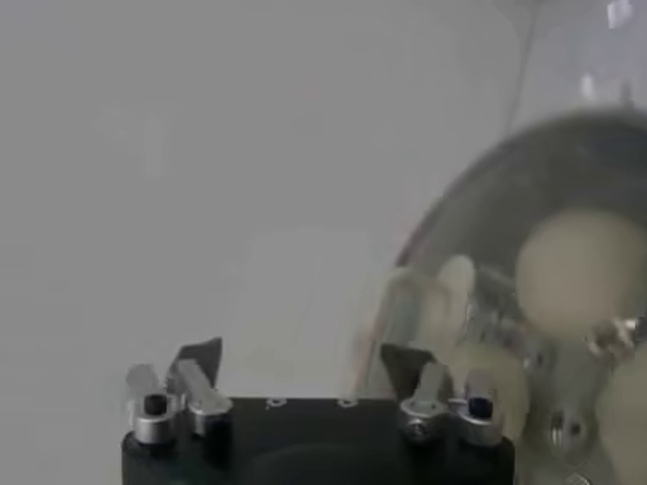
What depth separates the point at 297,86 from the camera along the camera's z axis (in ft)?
2.085

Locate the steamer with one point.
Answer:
(470,212)

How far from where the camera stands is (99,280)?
523 mm

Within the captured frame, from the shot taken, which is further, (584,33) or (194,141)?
(584,33)

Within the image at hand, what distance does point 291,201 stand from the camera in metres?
0.617

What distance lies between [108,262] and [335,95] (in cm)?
35.7

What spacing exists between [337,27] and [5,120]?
0.429 metres

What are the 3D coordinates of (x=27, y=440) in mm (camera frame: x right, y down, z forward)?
(-305, 204, 482)

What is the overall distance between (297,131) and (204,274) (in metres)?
0.216

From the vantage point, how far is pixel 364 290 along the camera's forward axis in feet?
2.112

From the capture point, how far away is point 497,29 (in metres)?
0.781

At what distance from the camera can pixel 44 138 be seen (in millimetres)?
512

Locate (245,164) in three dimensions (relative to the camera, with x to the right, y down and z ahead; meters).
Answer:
(-0.097, -0.095, 0.598)

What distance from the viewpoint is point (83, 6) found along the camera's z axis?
537 mm

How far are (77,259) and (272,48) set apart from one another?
353mm

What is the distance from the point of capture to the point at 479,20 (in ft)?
2.523

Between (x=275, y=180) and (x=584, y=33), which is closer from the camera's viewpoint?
(x=275, y=180)

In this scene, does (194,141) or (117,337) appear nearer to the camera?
(117,337)
